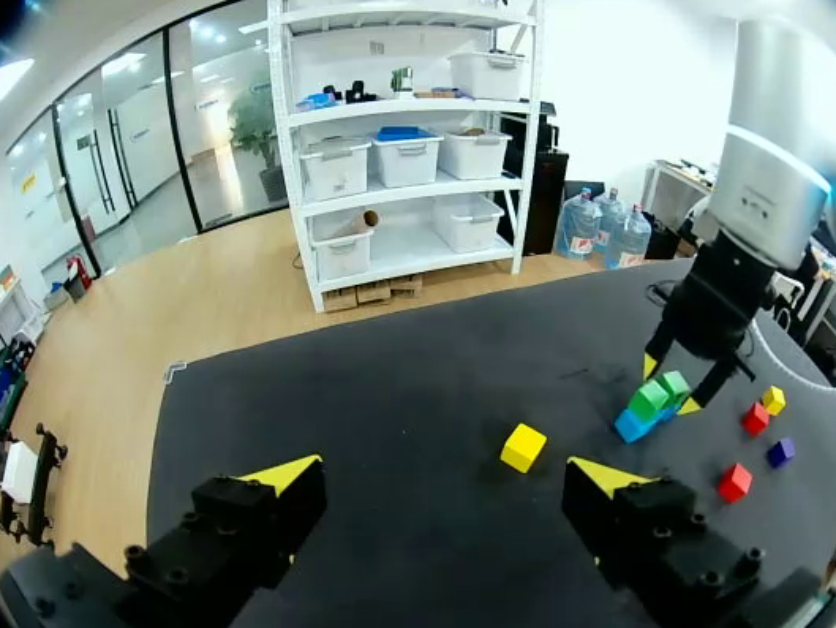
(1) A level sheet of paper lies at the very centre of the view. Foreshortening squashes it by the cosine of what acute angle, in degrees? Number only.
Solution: 50
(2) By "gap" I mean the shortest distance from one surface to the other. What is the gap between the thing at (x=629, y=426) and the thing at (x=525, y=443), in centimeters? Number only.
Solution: 9.9
